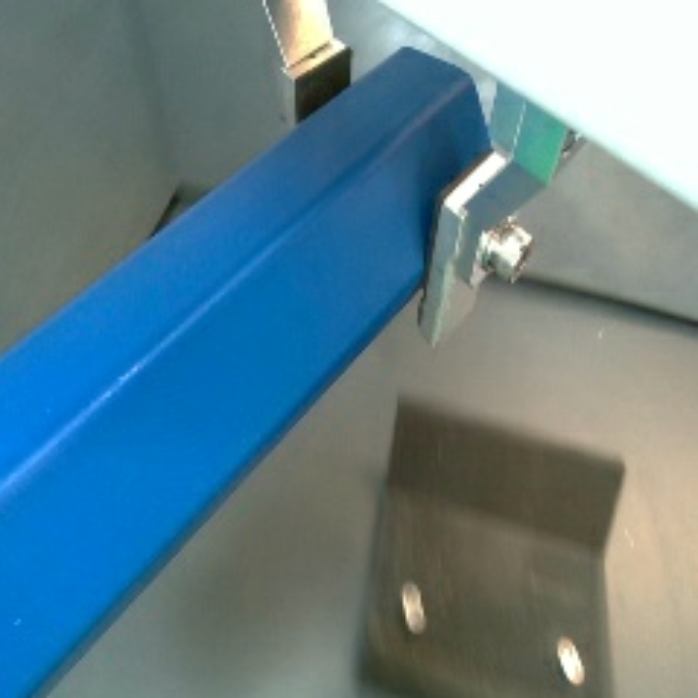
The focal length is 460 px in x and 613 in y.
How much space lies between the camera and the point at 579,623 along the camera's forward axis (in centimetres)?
22.8

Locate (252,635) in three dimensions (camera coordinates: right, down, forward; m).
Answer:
(-0.048, 0.107, 0.228)

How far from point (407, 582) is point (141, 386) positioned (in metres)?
0.18

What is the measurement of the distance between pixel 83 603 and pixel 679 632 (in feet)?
0.89

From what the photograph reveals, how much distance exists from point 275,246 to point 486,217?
0.05m

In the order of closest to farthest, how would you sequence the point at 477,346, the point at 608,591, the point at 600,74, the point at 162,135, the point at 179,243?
the point at 600,74, the point at 179,243, the point at 608,591, the point at 477,346, the point at 162,135

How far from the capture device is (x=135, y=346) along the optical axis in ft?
0.32

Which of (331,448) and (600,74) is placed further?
(331,448)

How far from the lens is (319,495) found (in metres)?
0.26

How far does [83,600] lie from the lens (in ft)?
0.32

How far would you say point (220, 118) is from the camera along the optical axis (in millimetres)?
357

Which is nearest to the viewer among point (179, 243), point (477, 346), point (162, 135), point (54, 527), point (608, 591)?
point (54, 527)

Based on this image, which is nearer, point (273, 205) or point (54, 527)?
point (54, 527)

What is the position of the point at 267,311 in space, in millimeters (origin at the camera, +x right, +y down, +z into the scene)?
(-20, -7, 110)

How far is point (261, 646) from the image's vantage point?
22.6cm

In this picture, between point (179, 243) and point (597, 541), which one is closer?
point (179, 243)

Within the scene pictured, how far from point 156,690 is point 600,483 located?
9.19 inches

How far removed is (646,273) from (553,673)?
22.1 centimetres

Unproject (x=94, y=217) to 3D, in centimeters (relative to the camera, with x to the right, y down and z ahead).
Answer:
(-17.6, -6.8, 31.3)

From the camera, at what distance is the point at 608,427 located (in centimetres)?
28.8

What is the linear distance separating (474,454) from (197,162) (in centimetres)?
27.1

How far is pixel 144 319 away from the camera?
0.335 feet

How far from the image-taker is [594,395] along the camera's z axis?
0.981 feet
